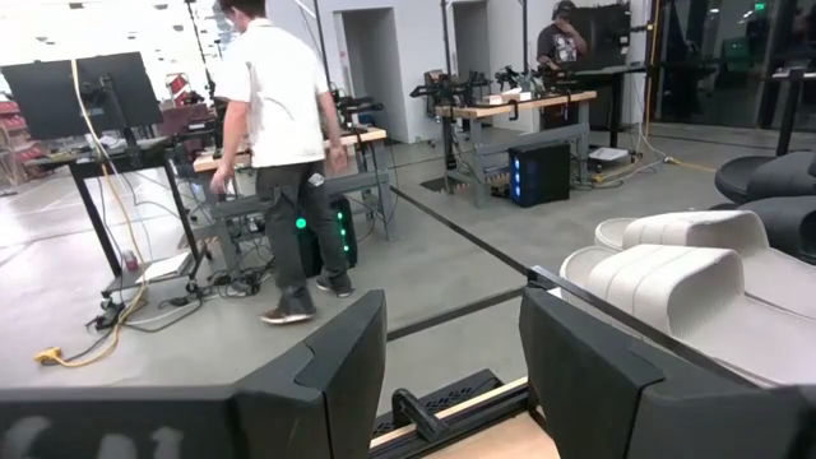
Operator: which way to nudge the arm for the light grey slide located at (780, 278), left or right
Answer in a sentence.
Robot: Horizontally, the light grey slide located at (780, 278) is offset from the gripper to the right.
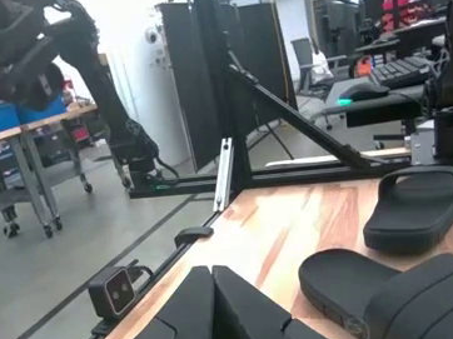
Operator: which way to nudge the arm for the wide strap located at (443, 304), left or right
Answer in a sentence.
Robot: Horizontally, the wide strap located at (443, 304) is offset from the gripper to the right.
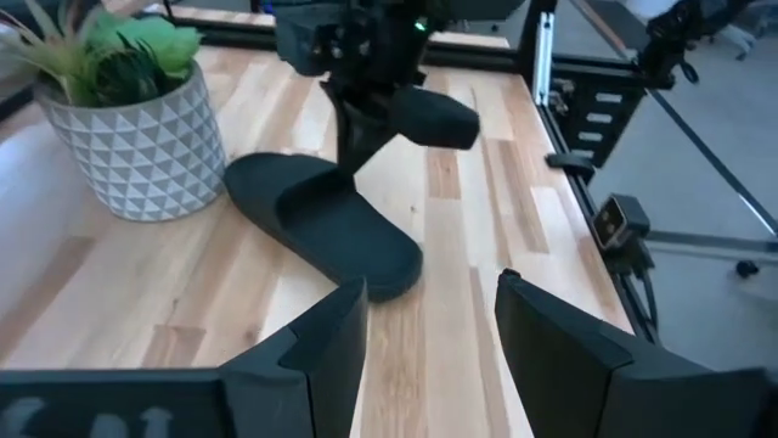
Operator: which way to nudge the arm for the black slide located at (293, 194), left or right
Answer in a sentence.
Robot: Horizontally, the black slide located at (293, 194) is offset from the gripper to the left.
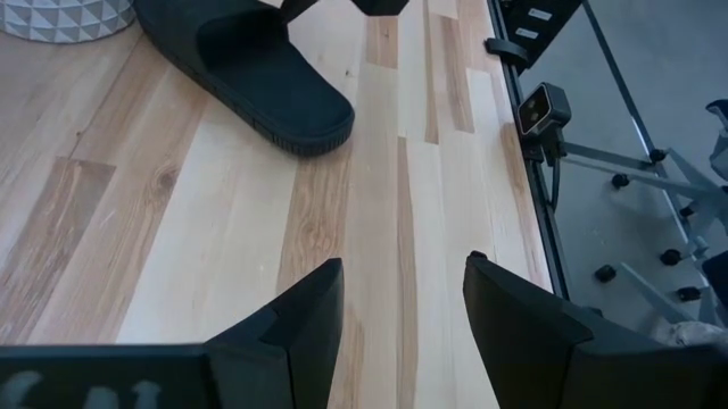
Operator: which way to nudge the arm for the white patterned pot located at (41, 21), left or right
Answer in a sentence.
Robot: Horizontally, the white patterned pot located at (41, 21) is offset from the gripper to the left.
